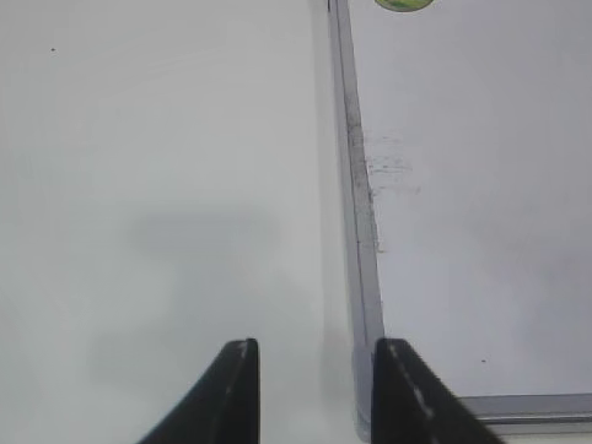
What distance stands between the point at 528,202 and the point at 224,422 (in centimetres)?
38.8

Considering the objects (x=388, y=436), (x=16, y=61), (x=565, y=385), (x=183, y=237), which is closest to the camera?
(x=388, y=436)

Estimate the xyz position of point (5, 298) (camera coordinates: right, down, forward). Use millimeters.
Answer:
(-194, 51, 409)

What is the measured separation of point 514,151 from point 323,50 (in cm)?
20.0

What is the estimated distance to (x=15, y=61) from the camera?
57.4 cm

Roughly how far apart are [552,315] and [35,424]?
0.314 meters

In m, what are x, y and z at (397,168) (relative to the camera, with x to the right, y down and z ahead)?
(0.077, -0.041, 0.458)

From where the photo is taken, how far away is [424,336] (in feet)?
1.208

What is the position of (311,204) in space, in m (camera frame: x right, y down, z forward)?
(0.011, -0.013, 0.444)

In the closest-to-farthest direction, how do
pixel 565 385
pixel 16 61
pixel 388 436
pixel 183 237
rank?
pixel 388 436 < pixel 565 385 < pixel 183 237 < pixel 16 61

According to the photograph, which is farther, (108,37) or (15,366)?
(108,37)

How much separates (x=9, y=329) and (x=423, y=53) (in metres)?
0.399

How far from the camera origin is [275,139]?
489 millimetres

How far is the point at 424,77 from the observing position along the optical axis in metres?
0.521

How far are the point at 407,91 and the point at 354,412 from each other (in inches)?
11.11

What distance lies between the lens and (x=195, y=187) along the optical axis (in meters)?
0.462

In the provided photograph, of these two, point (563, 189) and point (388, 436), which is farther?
point (563, 189)

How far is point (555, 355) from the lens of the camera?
35.5 centimetres

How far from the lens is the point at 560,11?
566 mm

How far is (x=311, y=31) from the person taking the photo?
577 mm

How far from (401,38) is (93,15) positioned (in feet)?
1.010

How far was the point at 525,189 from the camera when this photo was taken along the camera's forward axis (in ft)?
1.430

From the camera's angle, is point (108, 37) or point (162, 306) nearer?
point (162, 306)
